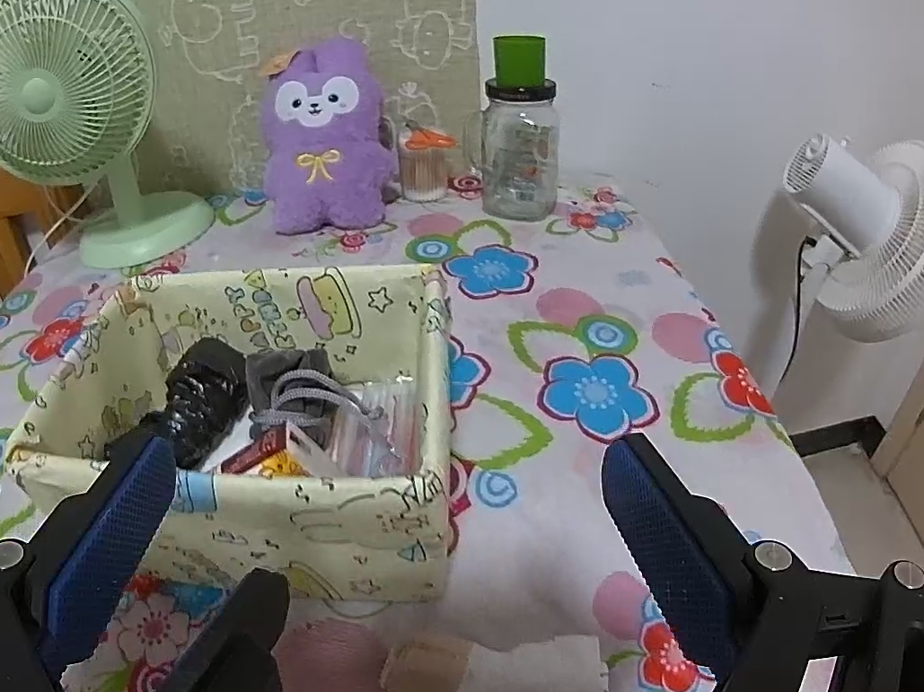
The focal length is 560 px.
Who's closer to the camera, the fabric basket at column 354, row 538 or the purple plush at column 329, row 165?
Answer: the fabric basket
the purple plush at column 329, row 165, width
In cm, please. No need to be exact.
Answer: about 12 cm
